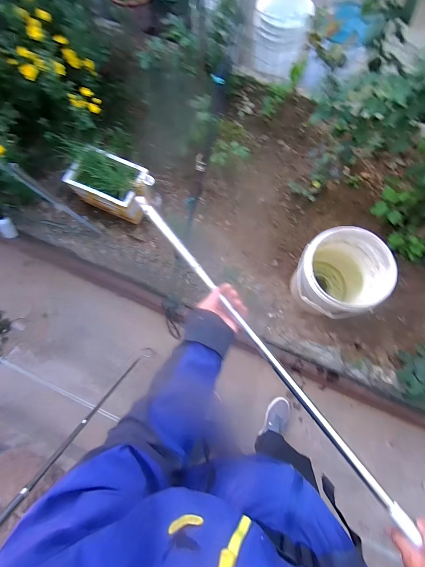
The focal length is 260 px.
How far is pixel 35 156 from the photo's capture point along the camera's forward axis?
4.120 ft

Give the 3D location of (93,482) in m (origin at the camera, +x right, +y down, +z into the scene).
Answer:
(-0.141, 0.237, 0.315)

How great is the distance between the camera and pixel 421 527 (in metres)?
0.424

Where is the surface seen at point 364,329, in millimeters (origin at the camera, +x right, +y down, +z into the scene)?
(705, 212, 1226)

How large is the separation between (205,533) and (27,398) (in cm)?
152.2

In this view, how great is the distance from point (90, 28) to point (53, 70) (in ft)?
2.077

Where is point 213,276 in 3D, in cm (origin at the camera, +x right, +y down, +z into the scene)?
(0.4, -3.5, 126.8)

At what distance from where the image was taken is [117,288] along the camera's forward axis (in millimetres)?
1362

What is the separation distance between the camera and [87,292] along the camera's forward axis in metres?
1.404

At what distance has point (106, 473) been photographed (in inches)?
12.52

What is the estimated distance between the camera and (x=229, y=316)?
0.500 metres

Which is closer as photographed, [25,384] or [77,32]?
[77,32]

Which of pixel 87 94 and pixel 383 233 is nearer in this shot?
pixel 87 94

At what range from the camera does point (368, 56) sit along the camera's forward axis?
101.7 cm

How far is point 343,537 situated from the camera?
0.300 meters

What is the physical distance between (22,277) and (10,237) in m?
0.214

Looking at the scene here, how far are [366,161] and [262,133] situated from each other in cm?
62.3

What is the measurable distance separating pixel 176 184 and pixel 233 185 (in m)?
0.316

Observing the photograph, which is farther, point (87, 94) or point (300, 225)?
point (300, 225)

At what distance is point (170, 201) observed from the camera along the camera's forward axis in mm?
1422

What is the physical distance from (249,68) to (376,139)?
2.763 feet
